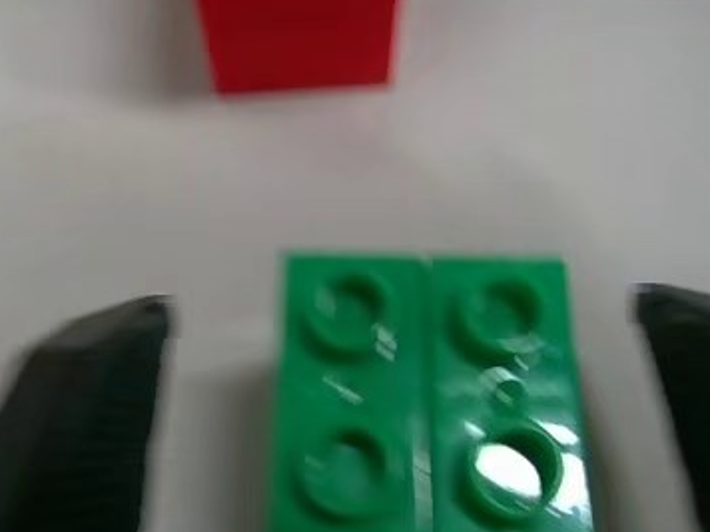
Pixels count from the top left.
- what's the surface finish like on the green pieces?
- they're smooth and shiny, with bright white reflections.
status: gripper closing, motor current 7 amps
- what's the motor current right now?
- 7 amps
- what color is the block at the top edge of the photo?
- red
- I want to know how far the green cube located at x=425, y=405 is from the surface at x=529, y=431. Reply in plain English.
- The 3D distance between the green cube located at x=425, y=405 and the surface at x=529, y=431 comes to 0.012 metres.
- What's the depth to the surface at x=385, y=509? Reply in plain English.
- The surface at x=385, y=509 lies at roughly 0.082 metres from the camera.
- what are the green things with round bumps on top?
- they look like toy building bricks sitting side by side.
